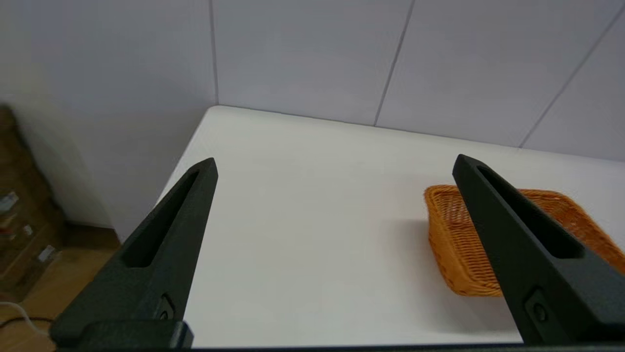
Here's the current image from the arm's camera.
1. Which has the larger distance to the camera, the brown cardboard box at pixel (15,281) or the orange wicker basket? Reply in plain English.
Depth comparison of the brown cardboard box at pixel (15,281) and the orange wicker basket: the farther is the brown cardboard box.
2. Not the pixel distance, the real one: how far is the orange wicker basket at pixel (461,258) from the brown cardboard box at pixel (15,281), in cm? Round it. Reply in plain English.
A string stretched from the orange wicker basket at pixel (461,258) to the brown cardboard box at pixel (15,281) would measure 140 centimetres.
